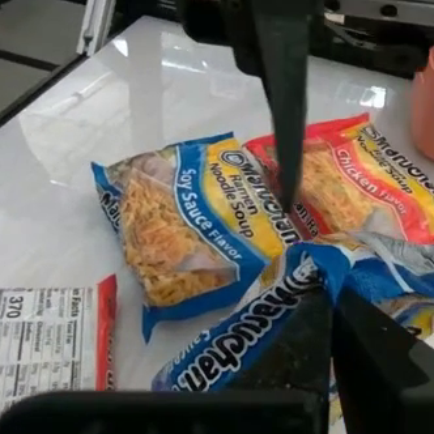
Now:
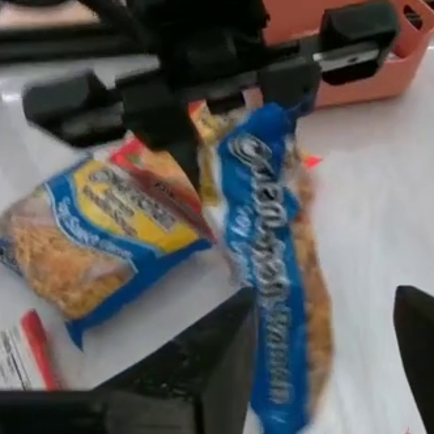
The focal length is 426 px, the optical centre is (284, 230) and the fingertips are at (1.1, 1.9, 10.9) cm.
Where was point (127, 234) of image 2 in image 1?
[242, 233]
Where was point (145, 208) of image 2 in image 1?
[270, 212]
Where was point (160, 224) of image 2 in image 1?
[280, 235]
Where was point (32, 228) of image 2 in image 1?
[147, 186]
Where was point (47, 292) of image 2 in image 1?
[137, 263]
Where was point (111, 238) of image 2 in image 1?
[224, 231]
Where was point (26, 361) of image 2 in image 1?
[87, 335]
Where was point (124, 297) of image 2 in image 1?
[214, 302]
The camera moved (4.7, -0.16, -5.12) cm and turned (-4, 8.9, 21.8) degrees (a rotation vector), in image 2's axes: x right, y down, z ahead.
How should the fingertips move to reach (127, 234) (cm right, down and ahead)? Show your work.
Match in image 1: (242, 233)
Lens distortion: small
Without the rotation = (242, 233) rotated by (4, -8.9, -21.8) degrees = (174, 232)
Parallax in x = 174 - 127 = 47 px
Pixels from centre = 174 - 284 = -110 px
Depth = (focal length · move right - pixels from centre · move ahead) / parallax = (426 · 4.7 - (-110) · (-5.12)) / 47 = (2002.2 - 563.2) / 47 = 1439 / 47 = 30.6 cm
Right of the camera = (x - centre x) · depth / focal length = (127 - 284) · 30.6 / 426 = -11.3 cm
Down from the camera = (y - centre y) · depth / focal length = (234 - 230) · 30.6 / 426 = 0.3 cm
From the fingertips = (right, down, depth) - fingertips = (-11.3, 0.3, 30.6) - (1.1, 1.9, 10.9) = (-12.4, -1.6, 19.7) cm
Between the fingers? no
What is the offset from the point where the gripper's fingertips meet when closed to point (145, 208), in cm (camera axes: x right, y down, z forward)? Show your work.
Match in image 1: (270, 212)
Lens distortion: small
Without the rotation = (270, 212) rotated by (4, -8.9, -21.8) degrees = (193, 201)
Parallax in x = 193 - 145 = 48 px
Pixels from centre = 193 - 284 = -91 px
Depth = (focal length · move right - pixels from centre · move ahead) / parallax = (426 · 4.7 - (-91) · (-5.12)) / 48 = (2002.2 - 465.92) / 48 = 1536.28 / 48 = 32.0 cm
Right of the camera = (x - centre x) · depth / focal length = (145 - 284) · 32.0 / 426 = -10.4 cm
Down from the camera = (y - centre y) · depth / focal length = (208 - 230) · 32.0 / 426 = -1.7 cm
From the fingertips = (right, down, depth) - fingertips = (-10.4, -1.7, 32.0) - (1.1, 1.9, 10.9) = (-11.5, -3.6, 21.1) cm
Between the fingers? no
